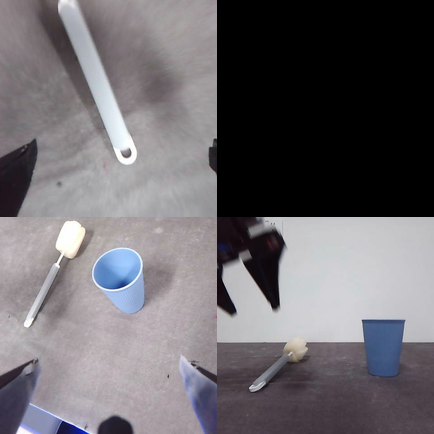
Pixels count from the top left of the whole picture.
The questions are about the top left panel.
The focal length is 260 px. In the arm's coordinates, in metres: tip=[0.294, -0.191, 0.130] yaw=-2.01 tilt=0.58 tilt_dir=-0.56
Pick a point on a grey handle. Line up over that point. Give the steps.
Grey handle: at (93, 73)
Going straight down, the gripper lands at: (115, 150)
Gap right in the picture: about -0.022 m
Gap up in the picture: about 0.073 m
Picture right, in the arm's axes = (cos(yaw), sin(yaw)) = (cos(-2.01), sin(-2.01)) = (-0.425, -0.905)
Picture up, in the arm's axes = (-sin(yaw), cos(yaw)) = (0.905, -0.425)
Move = gap right * picture right + gap up * picture up = -0.022 * (-0.425, -0.905) + 0.073 * (0.905, -0.425) = (0.075, -0.011) m
Goal = tip + move = (0.294, -0.191) + (0.075, -0.011) = (0.369, -0.202) m
Length of the move = sqrt(0.075^2 + (-0.011)^2) = 0.076 m
Lined up before moving (within 0.02 m)? 0.076 >= 0.02, so no
